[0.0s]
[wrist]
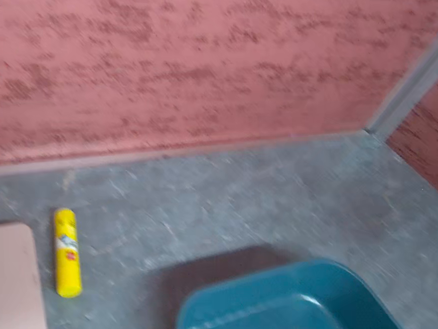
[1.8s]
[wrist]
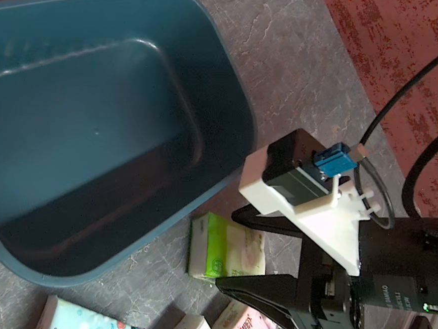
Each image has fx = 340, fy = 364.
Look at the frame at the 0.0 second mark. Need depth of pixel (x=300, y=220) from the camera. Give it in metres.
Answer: approximately 0.578 m
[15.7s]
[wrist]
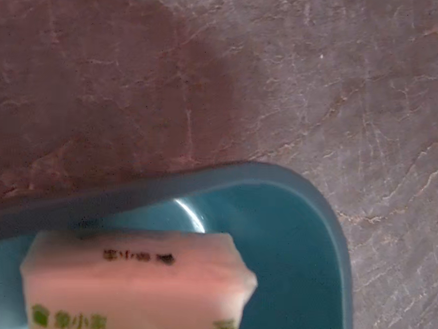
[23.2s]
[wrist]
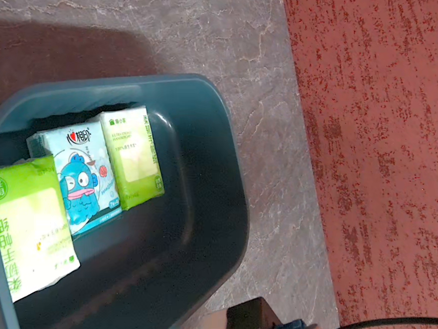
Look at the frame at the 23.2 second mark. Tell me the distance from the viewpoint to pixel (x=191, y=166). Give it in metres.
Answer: approximately 0.362 m
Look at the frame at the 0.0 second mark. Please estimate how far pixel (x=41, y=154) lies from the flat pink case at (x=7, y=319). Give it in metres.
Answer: approximately 0.251 m
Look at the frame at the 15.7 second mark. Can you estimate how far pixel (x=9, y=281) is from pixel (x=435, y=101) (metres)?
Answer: approximately 0.301 m
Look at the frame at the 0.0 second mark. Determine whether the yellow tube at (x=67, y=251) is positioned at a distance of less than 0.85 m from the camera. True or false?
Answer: true
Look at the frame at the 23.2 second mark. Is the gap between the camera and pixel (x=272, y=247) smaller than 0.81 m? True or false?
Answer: true
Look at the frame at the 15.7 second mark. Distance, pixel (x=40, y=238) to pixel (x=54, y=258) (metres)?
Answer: approximately 0.009 m
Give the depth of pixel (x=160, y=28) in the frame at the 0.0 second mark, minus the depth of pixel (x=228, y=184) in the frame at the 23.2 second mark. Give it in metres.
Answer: 0.091 m
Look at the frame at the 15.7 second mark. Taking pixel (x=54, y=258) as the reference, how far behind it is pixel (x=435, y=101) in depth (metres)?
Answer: approximately 0.224 m
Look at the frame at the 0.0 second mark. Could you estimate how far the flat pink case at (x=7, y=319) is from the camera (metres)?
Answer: approximately 0.278 m
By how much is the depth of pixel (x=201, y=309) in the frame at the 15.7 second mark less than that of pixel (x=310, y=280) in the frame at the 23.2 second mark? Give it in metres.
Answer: 0.575 m
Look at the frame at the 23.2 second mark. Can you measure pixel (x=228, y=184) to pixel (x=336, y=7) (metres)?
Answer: approximately 0.519 m
